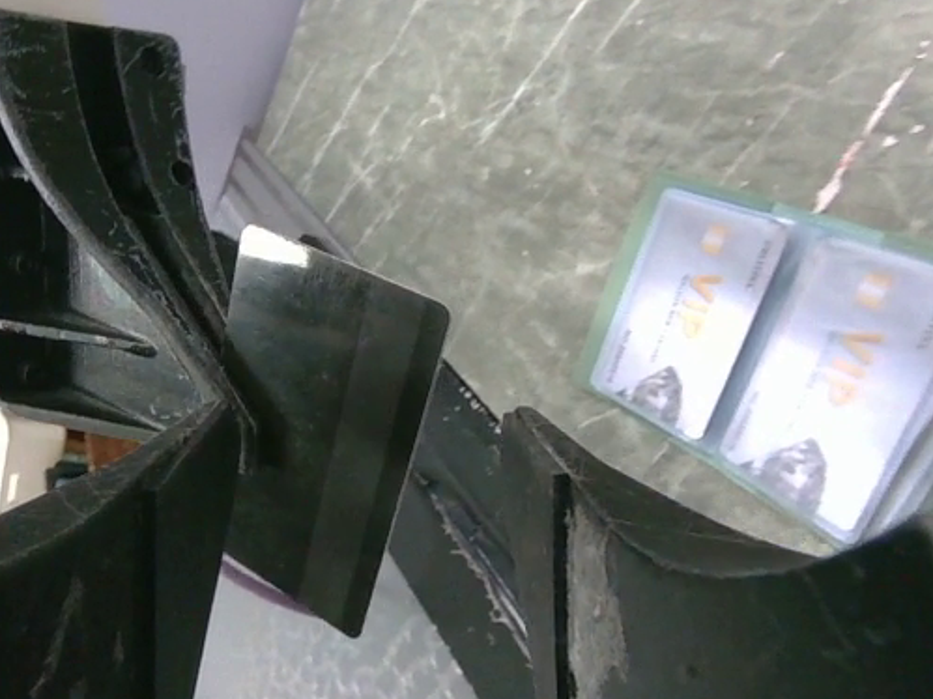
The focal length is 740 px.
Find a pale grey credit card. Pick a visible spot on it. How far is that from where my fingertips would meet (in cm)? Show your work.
Where the fingertips would meet: pixel (382, 412), depth ~ 14.9 cm
Pale grey credit card: pixel (709, 255), depth ~ 28.9 cm
Ahead = object depth - fingertip depth = 28.9 - 14.9 = 14.0 cm
Right of the fingertips ~ 12.6 cm
Down from the fingertips ~ -4.6 cm
Straight-line distance = sqrt(ahead**2 + right**2 + down**2) = sqrt(14.0**2 + 12.6**2 + (-4.6)**2) = 19.4 cm
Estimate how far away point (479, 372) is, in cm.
40.9
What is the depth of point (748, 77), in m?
0.296
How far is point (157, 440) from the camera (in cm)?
11.4
